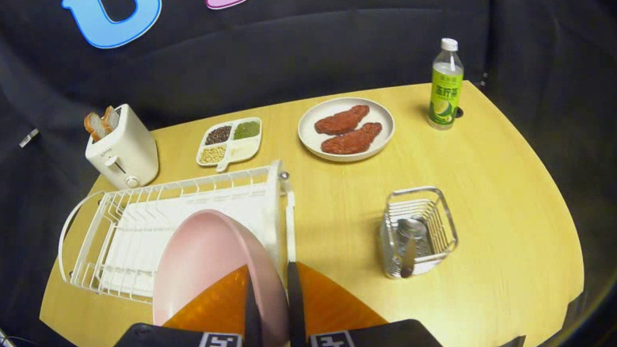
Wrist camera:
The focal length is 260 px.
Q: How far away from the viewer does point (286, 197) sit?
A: 45.4 centimetres
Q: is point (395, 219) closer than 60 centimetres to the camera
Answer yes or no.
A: yes
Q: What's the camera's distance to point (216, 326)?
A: 7.8 centimetres
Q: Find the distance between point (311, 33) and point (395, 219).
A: 55.4 centimetres
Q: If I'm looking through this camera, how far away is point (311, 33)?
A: 58.7 centimetres
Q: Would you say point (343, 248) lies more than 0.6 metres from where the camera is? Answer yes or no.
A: no
